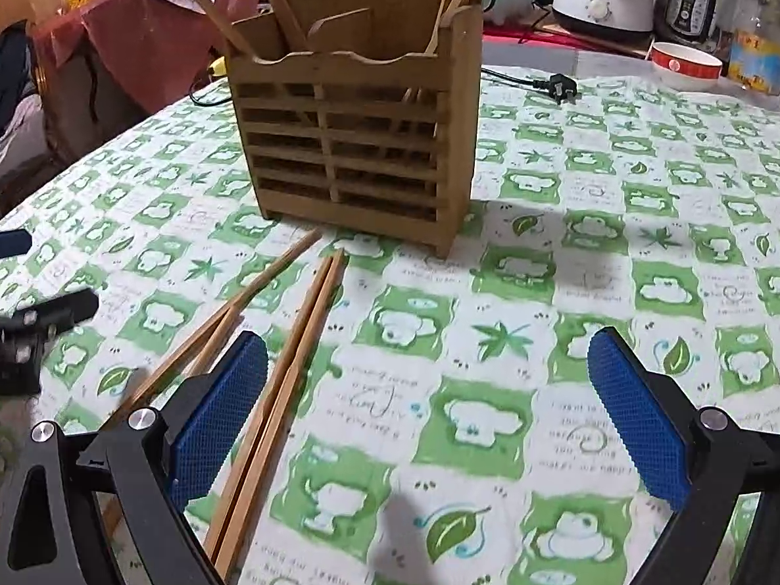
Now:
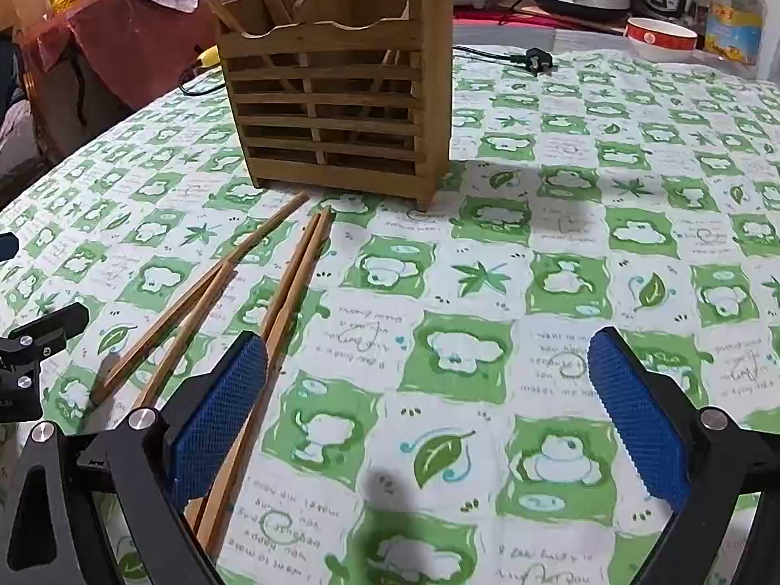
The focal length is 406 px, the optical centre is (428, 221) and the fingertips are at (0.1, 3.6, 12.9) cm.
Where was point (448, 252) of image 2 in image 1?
[468, 309]
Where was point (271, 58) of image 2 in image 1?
[284, 86]
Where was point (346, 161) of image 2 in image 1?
[362, 202]
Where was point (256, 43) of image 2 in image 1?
[268, 69]
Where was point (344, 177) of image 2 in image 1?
[359, 217]
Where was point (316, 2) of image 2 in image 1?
[335, 27]
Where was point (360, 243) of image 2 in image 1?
[375, 293]
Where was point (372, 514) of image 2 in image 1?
out of view
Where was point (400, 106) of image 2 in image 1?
[422, 150]
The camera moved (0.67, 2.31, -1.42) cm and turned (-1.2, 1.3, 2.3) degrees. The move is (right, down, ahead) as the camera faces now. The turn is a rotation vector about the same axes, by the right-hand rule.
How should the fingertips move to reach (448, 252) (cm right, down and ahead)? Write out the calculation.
In image 1: (468, 309)
Lens distortion: small
Without the rotation = (468, 309) rotated by (1.2, -1.3, -2.3) degrees = (462, 298)
Shift in y = 298 − 252 = 46 px
Pixels from centre = 298 − 221 = 77 px
Depth = (focal length × move down − pixels from centre × move ahead) ÷ shift = (406 × 2.31 − 77 × (-1.42)) ÷ 46 = (937.86 − (-109.34)) ÷ 46 = 1047.2 ÷ 46 = 22.8 cm
Right of the camera = (x − centre x) × depth ÷ focal length = (448 − 428) × 22.8 ÷ 406 = 1.1 cm
Down from the camera = (y − centre y) × depth ÷ focal length = (252 − 221) × 22.8 ÷ 406 = 1.7 cm
From the fingertips = (right, down, depth) − fingertips = (1.1, 1.7, 22.8) − (0.1, 3.6, 12.9) = (1.0, -1.9, 9.9) cm
Between the fingers? no
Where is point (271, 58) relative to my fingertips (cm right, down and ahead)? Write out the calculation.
In image 1: (284, 86)
Lens distortion: too large to triangulate
Depth ≈ 22.1 cm
Right of the camera ≈ -9.6 cm
Down from the camera ≈ -10.0 cm
From the fingertips = (right, down, depth) − fingertips = (-9.6, -10.0, 22.1) − (0.1, 3.6, 12.9) = (-9.7, -13.6, 9.2) cm
Between the fingers? no
